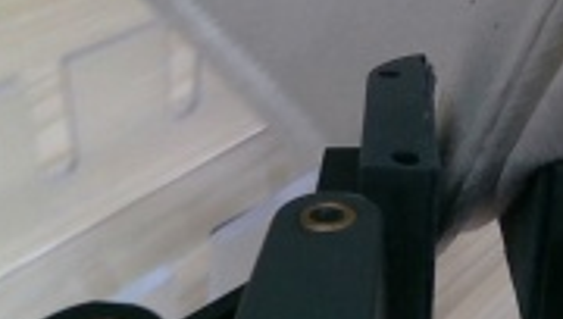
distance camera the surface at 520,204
90mm
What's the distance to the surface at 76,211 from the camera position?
218mm
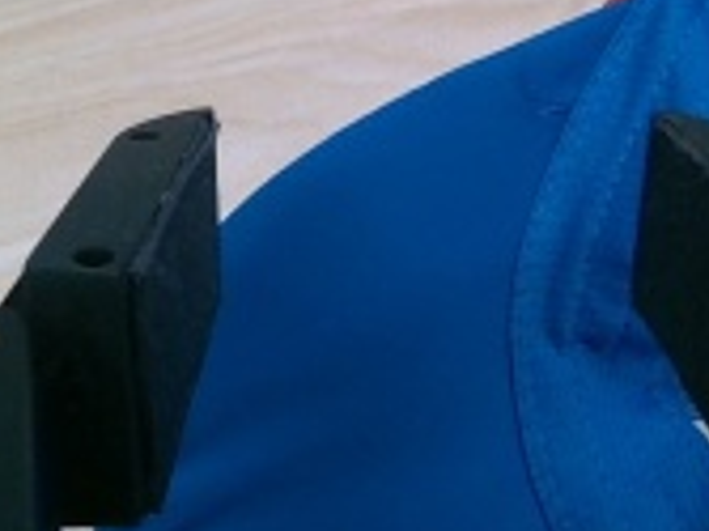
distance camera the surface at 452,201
146mm
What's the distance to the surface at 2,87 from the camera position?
208mm
